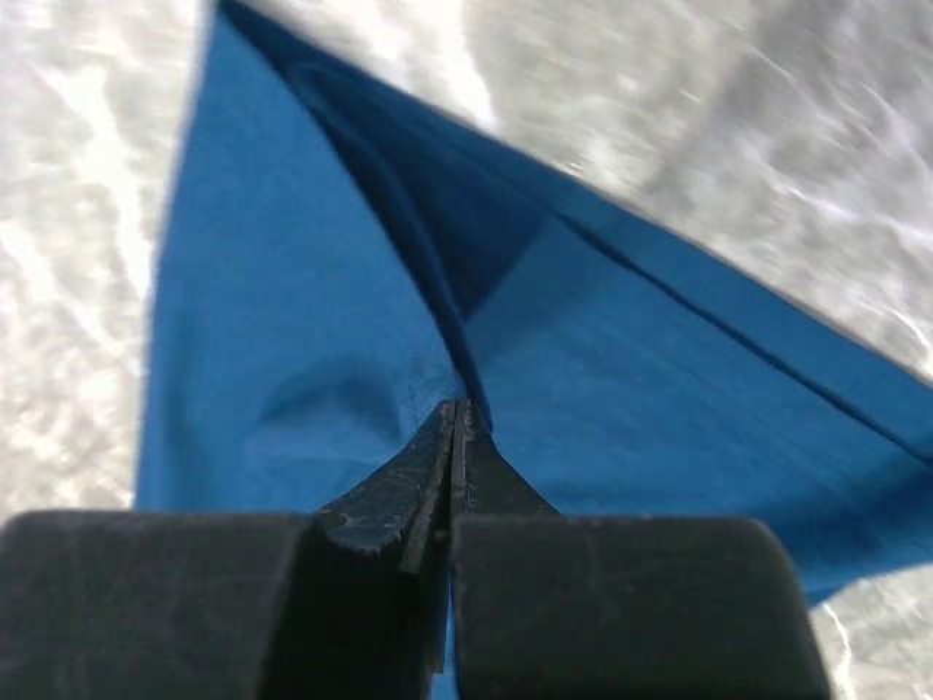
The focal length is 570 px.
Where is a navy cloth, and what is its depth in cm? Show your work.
Location: (371, 263)
Endpoints: (162, 253), (867, 350)
Apparent size = sqrt((867 - 162)^2 + (350 - 253)^2) = 712 px
Real size ≈ 28.4 cm
Distance from the camera = focal length * real size / apparent size = 570 * 28.4 / 712 = 22.7 cm
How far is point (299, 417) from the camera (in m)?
0.283
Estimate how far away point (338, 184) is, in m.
0.210
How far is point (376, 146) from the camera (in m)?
0.198
